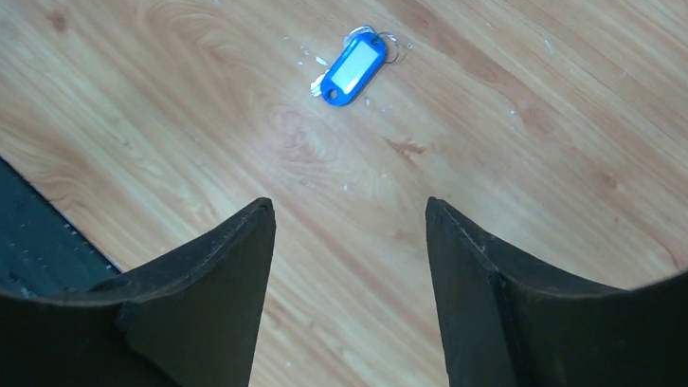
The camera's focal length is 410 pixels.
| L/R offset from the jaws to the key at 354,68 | right by 0.8 cm |
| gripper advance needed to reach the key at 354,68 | 11.3 cm |
